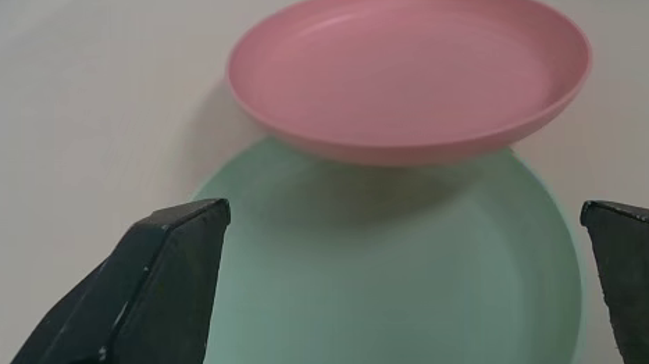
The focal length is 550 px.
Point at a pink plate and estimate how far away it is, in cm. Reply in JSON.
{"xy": [409, 72], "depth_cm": 29.4}
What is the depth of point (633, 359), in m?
0.085
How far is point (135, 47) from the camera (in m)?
0.353
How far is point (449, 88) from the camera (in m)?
0.280
